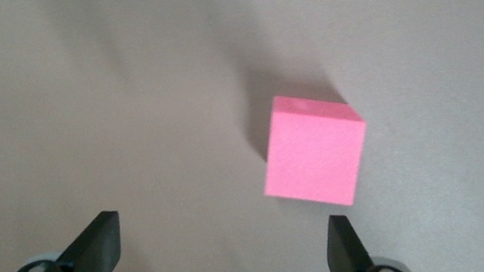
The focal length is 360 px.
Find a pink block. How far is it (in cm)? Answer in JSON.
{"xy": [315, 144], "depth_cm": 23.1}
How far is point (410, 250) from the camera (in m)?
0.299
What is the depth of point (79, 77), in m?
0.302
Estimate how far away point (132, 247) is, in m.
0.325
